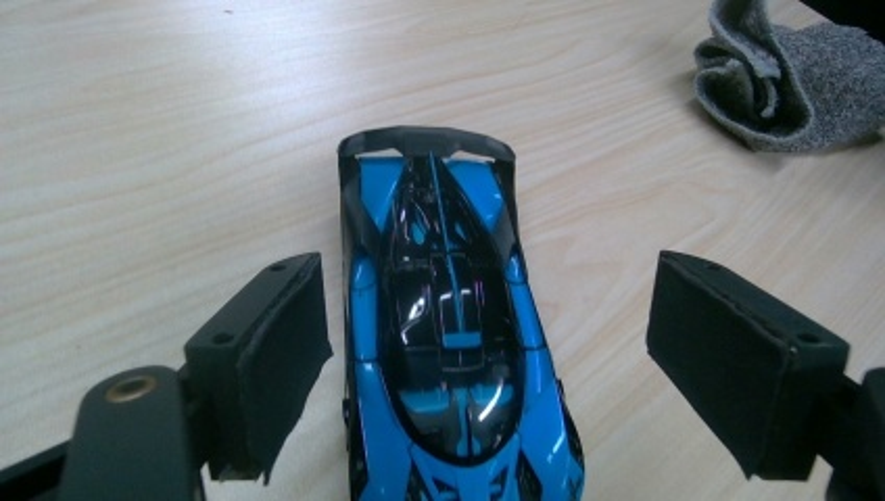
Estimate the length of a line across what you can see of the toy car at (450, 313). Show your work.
Actual size ≈ 6.2 cm
Edge pixels: (345, 315), (535, 312)
Size in pixels = √((535 − 345)² + (315 − 312)²) = 190 px
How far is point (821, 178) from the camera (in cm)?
27.3
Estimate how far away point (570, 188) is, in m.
0.224
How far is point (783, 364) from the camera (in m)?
0.063
